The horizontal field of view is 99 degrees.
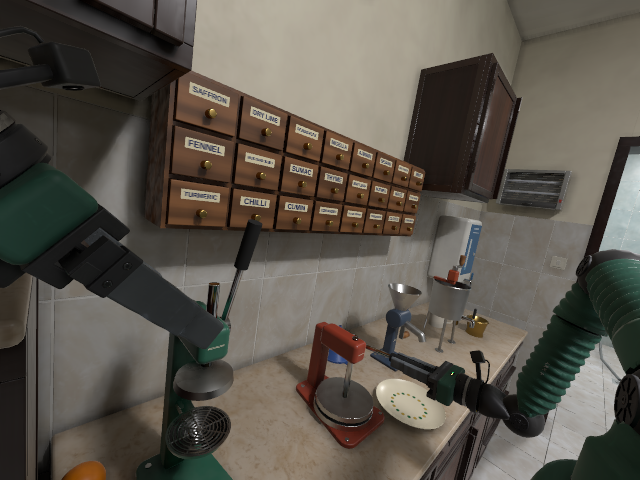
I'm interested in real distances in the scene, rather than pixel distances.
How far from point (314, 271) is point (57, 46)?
95.0 centimetres

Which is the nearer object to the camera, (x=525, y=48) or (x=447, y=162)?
(x=447, y=162)

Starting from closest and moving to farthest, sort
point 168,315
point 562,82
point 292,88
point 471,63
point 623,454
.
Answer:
point 168,315 → point 623,454 → point 292,88 → point 471,63 → point 562,82

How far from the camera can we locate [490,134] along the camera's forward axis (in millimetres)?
1202

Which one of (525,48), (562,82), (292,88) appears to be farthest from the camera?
(525,48)

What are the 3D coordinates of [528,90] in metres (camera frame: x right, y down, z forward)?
(1.619, -1.161, 2.127)

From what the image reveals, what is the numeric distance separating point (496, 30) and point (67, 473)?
8.962ft

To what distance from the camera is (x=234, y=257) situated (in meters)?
0.819

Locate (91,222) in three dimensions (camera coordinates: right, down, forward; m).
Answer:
(-0.126, -0.010, 0.152)

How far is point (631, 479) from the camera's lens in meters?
0.209

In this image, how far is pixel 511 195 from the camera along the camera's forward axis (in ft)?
7.185

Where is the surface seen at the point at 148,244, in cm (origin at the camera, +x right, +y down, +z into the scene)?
(-40.9, 1.1, 65.4)

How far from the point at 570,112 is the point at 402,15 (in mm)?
1679

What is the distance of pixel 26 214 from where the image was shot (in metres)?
0.131

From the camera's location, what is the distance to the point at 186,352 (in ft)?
1.709

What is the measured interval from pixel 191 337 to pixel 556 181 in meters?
2.504

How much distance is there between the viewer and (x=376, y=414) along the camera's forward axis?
2.576 ft

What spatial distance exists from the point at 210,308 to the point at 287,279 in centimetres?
55.6

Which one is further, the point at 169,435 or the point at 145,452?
the point at 145,452

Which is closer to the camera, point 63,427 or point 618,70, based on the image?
point 63,427

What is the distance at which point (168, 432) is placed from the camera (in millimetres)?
459

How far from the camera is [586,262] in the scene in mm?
461

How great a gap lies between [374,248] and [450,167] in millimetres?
487
